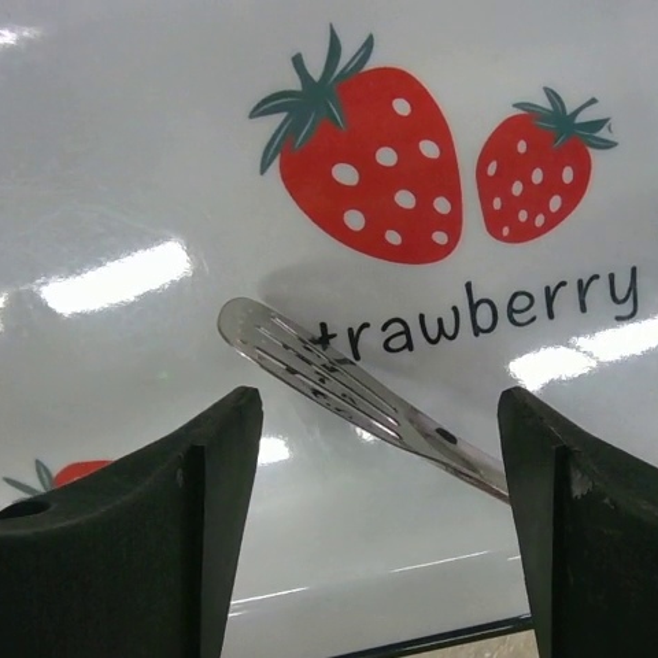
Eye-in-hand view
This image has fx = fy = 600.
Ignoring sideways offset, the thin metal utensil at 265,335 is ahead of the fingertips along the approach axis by 0.027 metres.
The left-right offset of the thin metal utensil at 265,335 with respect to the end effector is 0.034 metres to the left.
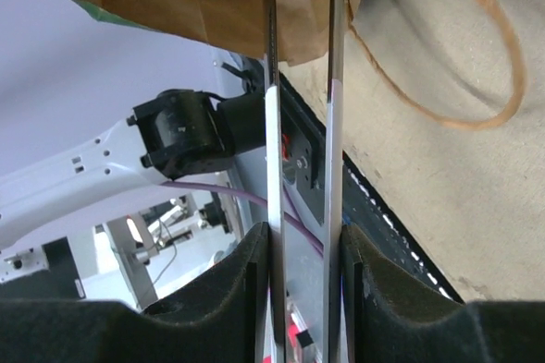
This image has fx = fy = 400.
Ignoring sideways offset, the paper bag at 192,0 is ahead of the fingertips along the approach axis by 0.127 metres.
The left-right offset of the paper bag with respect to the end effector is 0.061 metres to the left.
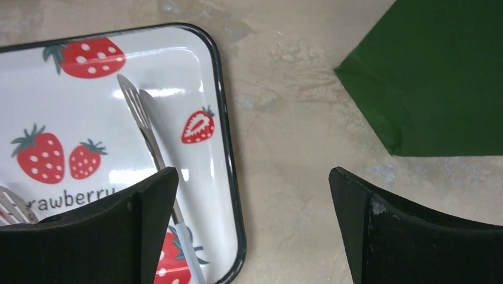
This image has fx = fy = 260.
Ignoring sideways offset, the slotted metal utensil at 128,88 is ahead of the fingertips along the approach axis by 0.123 metres.
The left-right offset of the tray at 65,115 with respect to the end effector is 0.196 metres to the left.
